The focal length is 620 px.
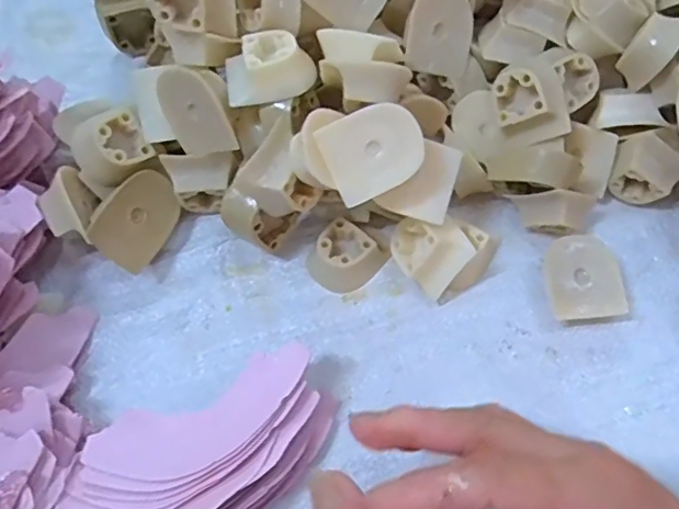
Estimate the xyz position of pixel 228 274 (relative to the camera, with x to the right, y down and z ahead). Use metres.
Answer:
(-0.067, 0.012, 0.379)

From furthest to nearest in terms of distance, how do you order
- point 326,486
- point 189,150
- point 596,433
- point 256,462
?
point 189,150 → point 596,433 → point 256,462 → point 326,486

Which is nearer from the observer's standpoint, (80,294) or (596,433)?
(596,433)

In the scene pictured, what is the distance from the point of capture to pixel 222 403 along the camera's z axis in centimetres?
31.3

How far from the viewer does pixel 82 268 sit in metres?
0.388

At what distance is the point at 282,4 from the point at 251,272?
0.507 feet

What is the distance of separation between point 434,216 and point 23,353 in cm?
23.4

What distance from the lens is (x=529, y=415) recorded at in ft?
1.082

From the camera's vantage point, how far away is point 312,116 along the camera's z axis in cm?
30.8

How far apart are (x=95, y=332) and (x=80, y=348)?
0.012 meters

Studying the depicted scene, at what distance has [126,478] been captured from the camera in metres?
0.302

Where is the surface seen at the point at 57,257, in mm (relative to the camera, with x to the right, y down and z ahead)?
(-172, 2, 390)

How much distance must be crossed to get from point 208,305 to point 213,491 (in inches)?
4.58

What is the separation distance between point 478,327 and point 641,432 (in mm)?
102

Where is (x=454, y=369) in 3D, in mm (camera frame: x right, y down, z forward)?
(65, 64, 343)

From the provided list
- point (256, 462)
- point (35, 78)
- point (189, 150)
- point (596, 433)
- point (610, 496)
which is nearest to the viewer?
point (610, 496)

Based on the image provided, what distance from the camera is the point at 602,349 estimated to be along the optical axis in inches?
13.44

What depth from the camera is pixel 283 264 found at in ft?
1.252

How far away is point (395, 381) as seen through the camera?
342 millimetres

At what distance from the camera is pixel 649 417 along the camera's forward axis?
1.056ft

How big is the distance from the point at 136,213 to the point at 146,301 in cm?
5.2

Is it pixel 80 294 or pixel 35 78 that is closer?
pixel 80 294

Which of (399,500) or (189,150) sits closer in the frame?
(399,500)
